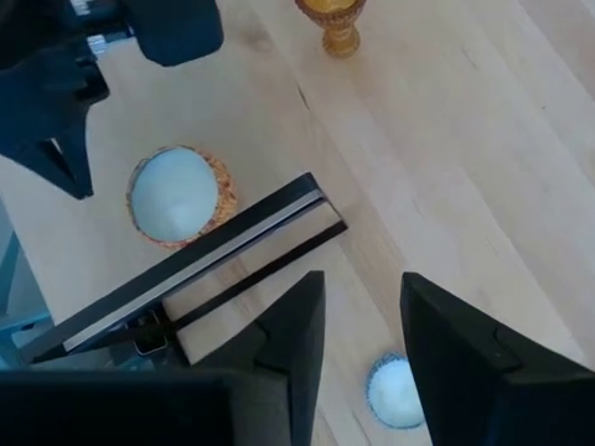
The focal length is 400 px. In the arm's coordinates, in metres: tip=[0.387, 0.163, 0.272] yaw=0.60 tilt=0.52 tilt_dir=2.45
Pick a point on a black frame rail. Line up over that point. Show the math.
Black frame rail: at (141, 292)
Spot straight below the gripper: (385, 279)
Error right in the picture ≈ -0.134 m
Error up in the picture ≈ -0.006 m
Picture right, in the arm's axes = (cos(yaw), sin(yaw)) = (cos(0.60), sin(0.60)) = (0.825, 0.565)
Picture up, in the arm's axes = (-sin(yaw), cos(yaw)) = (-0.565, 0.825)
Move = error right × picture right + error up × picture up = -0.134 × (0.825, 0.565) + (-0.006) × (-0.565, 0.825) = (-0.107, -0.081) m
Goal = tip + move = (0.387, 0.163) + (-0.107, -0.081) = (0.280, 0.082) m
Distance to move = √((-0.107)² + (-0.081)²) = 0.134 m
Lined up to begin with (within 0.02 m)? 0.134 ≥ 0.02, so no
